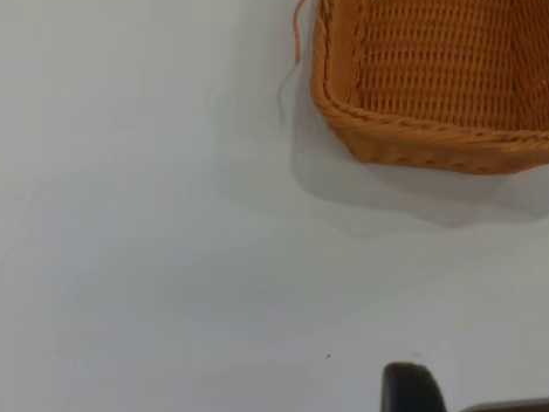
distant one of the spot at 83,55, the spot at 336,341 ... The spot at 83,55.
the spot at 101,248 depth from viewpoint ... 528 mm.
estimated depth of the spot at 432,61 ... 603 mm.
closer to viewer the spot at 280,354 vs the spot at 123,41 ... The spot at 280,354.
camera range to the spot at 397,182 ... 557 mm.
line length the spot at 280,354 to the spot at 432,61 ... 279 mm.
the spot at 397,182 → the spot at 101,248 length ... 230 mm.
